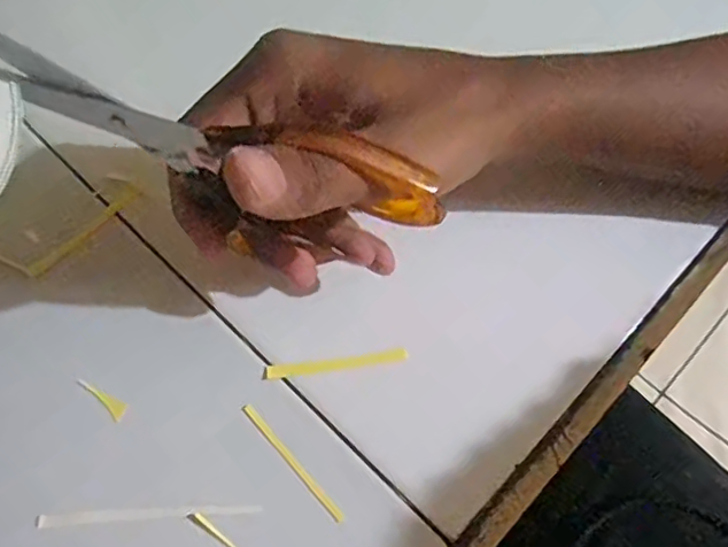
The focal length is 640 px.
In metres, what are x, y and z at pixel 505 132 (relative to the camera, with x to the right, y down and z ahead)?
(0.049, -0.049, 0.223)

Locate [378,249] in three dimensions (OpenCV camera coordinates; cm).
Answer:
(0.6, -0.9, 25.0)

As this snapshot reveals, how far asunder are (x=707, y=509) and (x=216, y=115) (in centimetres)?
37.5

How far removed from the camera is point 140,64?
49.9cm

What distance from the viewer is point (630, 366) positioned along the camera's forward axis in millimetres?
259

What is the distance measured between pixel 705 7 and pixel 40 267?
1.475 ft

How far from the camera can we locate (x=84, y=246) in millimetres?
292

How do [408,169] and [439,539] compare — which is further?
[439,539]

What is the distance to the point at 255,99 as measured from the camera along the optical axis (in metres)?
0.214

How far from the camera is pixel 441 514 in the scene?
9.15 inches

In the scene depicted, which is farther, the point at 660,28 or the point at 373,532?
the point at 660,28

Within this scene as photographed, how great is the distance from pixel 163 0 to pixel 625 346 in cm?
42.5

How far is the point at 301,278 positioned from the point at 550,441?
112 mm

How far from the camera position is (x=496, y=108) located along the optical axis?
8.74 inches

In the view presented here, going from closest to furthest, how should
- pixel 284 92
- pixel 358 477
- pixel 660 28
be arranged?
pixel 284 92 → pixel 358 477 → pixel 660 28

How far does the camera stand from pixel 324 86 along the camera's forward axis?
8.31 inches

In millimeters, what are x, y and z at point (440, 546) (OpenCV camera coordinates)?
(27, 96, 227)

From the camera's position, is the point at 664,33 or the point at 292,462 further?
the point at 664,33

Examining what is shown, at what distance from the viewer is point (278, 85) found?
0.214 meters

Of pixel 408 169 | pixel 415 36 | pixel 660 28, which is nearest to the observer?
pixel 408 169

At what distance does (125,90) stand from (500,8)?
304 millimetres

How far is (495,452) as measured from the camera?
0.805ft

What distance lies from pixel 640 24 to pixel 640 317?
1.012 feet
